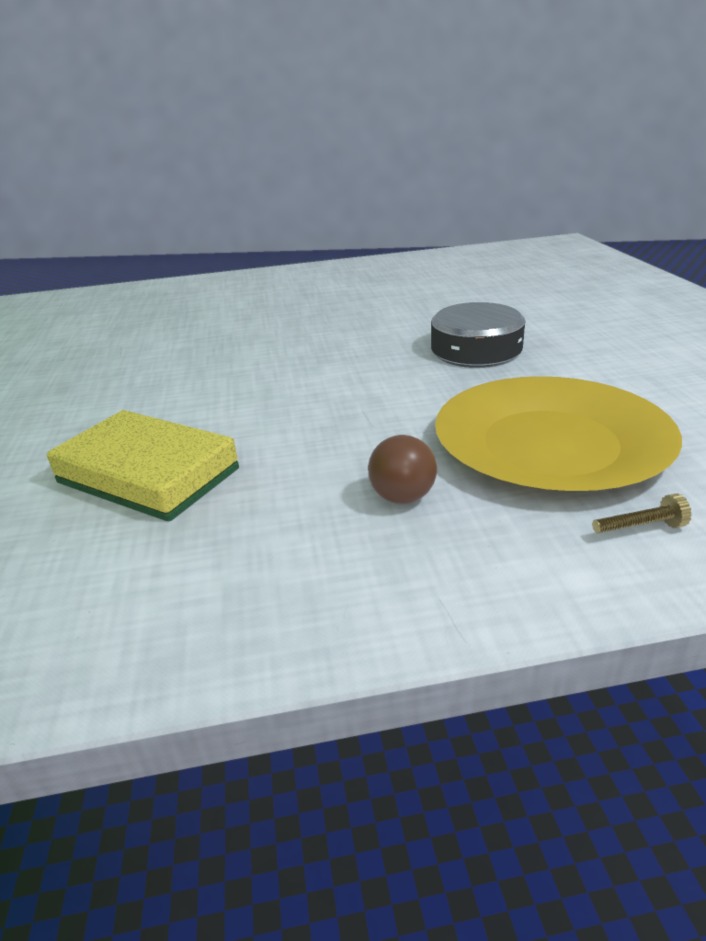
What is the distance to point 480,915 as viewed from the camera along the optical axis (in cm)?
74.5

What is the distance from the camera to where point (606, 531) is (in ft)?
1.146

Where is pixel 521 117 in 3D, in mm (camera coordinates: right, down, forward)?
(834, -1747, 3101)

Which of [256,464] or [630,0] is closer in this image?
[256,464]

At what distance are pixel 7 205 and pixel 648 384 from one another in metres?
4.254

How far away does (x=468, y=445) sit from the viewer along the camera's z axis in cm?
42.9

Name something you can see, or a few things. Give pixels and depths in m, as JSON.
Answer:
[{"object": "plate", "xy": [558, 433], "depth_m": 0.449}, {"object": "can", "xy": [477, 334], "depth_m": 0.544}]

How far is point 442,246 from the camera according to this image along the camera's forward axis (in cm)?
348.6

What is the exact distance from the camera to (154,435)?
0.441 m

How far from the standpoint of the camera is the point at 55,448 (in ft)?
1.420

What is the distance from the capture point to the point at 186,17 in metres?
3.094

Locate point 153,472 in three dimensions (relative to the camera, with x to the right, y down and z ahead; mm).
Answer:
(-127, 1, 398)

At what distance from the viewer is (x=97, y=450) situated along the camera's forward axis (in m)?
0.427

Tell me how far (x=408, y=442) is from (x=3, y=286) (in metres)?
3.687

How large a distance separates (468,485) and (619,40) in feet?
11.059

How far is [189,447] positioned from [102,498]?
6.7cm

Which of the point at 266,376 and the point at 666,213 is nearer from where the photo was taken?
the point at 266,376

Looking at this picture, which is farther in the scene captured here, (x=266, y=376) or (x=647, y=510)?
(x=266, y=376)
